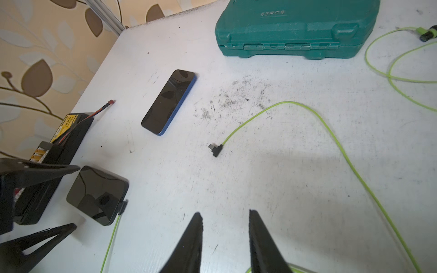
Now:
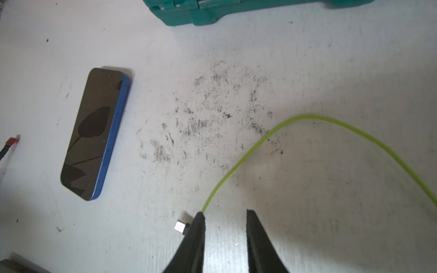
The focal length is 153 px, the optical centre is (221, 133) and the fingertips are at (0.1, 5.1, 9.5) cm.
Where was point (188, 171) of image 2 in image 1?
[220, 124]
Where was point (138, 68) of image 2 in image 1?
[202, 73]
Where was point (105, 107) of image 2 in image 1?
[180, 88]
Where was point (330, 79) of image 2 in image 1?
[300, 88]
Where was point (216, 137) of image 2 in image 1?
[239, 109]
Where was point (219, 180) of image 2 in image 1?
[236, 128]
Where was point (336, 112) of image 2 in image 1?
[300, 102]
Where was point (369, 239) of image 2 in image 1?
[306, 156]
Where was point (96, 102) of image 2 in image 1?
[175, 85]
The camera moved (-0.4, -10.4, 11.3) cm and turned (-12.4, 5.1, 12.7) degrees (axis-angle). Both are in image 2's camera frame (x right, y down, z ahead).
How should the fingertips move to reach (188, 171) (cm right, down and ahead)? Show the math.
Match in image 1: (220, 124)
Lens distortion: small
Corrected for the turn = (220, 124) rotated by (12.4, -5.1, -12.7) degrees = (200, 92)
Disparity in y = 92 - 171 = -79 px
Pixels from centre = 92 - 133 = -41 px
Depth = (focal length × move down - pixels from centre × move ahead) / disparity = (153 × (-10.4) - (-41) × 11.3) / (-79) = (-1591.2 - (-463.3)) / (-79) = -1127.9 / (-79) = 14.3 cm
Right of the camera ≈ -3.1 cm
Down from the camera ≈ 3.3 cm
Offset = (right, down, depth) - fingertips = (-3.1, 3.3, 14.3) - (0.1, 5.1, 9.5) = (-3.2, -1.8, 4.8) cm
Between the fingers? no
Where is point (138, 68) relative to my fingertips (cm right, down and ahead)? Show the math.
Match in image 1: (202, 73)
Lens distortion: small, but non-square pixels can throw off triangulation
Depth ≈ 19.4 cm
Right of the camera ≈ -10.7 cm
Down from the camera ≈ -7.8 cm
Offset = (right, down, depth) - fingertips = (-10.7, -7.8, 19.4) - (0.1, 5.1, 9.5) = (-10.8, -12.9, 9.9) cm
Between the fingers? no
